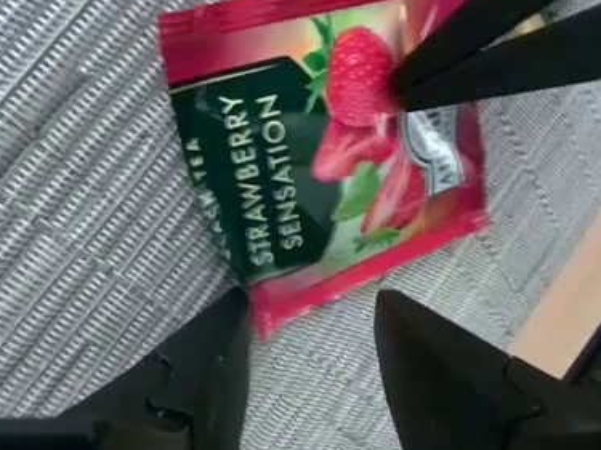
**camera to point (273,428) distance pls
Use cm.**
The depth is 12.6cm.

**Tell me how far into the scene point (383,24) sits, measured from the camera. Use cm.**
Around 10.1cm.

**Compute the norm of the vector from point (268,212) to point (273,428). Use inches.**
About 2.3in apart.

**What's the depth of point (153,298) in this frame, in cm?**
That's 9.6cm.

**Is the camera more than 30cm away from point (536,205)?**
no

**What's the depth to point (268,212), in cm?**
Looks like 9.9cm.

